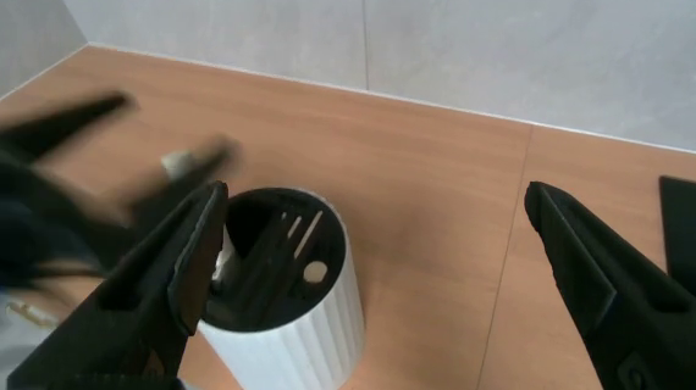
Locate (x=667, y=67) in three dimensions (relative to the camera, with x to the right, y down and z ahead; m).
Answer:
(0.452, -0.181, 0.556)

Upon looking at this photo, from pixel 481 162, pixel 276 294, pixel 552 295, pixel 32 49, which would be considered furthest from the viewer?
pixel 32 49

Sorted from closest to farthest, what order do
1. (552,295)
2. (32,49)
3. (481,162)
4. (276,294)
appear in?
1. (276,294)
2. (552,295)
3. (481,162)
4. (32,49)

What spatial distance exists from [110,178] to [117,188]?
47 millimetres

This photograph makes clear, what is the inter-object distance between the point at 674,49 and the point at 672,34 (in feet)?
0.074

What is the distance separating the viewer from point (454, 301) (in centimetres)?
51.5

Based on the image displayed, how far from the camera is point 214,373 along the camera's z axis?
18.55 inches

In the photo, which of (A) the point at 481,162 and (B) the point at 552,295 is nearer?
(B) the point at 552,295

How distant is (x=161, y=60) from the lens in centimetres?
97.7

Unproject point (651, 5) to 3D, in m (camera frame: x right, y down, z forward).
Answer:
(0.396, -0.248, 0.515)

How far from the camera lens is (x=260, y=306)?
0.314 m

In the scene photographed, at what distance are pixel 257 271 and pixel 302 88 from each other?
23.14 inches

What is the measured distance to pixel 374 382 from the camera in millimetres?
453

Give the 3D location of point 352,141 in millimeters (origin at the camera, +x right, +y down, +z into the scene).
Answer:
(7, -100, 759)

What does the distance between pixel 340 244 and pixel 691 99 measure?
583 mm

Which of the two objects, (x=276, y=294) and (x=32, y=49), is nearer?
(x=276, y=294)

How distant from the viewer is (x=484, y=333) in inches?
19.00

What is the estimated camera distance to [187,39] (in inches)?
35.72

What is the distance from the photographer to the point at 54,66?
97.3cm

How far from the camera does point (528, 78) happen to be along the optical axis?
25.58 inches

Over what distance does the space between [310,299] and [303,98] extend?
1.968ft

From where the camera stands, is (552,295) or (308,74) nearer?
(552,295)

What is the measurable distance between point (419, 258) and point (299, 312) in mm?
293
